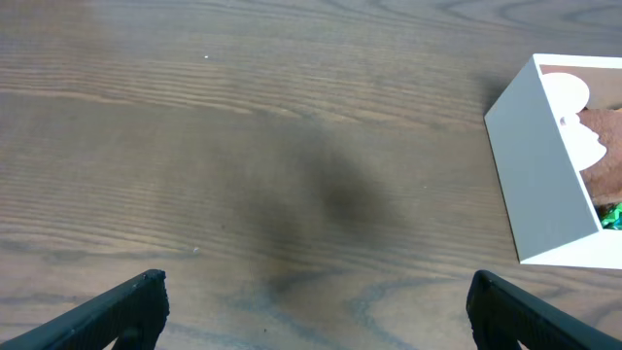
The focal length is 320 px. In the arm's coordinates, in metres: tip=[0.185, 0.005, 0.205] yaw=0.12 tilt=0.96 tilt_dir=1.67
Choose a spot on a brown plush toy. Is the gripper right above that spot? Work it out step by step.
Brown plush toy: at (601, 175)
Spot straight below the gripper: (305, 328)
Gap right in the picture ≈ 0.269 m
Gap up in the picture ≈ 0.126 m
Picture right, in the arm's axes = (cos(yaw), sin(yaw)) = (cos(0.12), sin(0.12)) = (0.993, 0.120)
Picture up, in the arm's axes = (-sin(yaw), cos(yaw)) = (-0.120, 0.993)
Move = gap right × picture right + gap up × picture up = 0.269 × (0.993, 0.120) + 0.126 × (-0.120, 0.993) = (0.252, 0.157) m
Goal = tip + move = (0.185, 0.005) + (0.252, 0.157) = (0.437, 0.162) m
Length of the move = √(0.252² + 0.157²) = 0.297 m
Lined up (within 0.02 m)? 0.297 ≥ 0.02, so no
